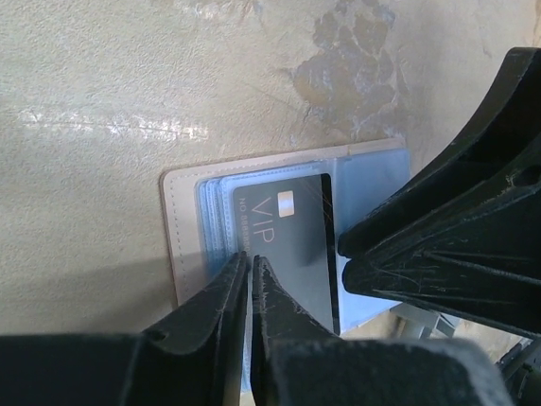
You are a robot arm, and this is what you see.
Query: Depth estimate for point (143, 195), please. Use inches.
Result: about 5.2 in
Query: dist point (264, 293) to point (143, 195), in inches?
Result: about 2.4 in
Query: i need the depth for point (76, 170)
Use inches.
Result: about 4.6 in
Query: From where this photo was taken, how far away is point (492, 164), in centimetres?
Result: about 16.1 cm
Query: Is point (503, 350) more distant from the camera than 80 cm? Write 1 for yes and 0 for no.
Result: 0
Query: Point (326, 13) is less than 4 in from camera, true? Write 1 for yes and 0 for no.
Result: 0
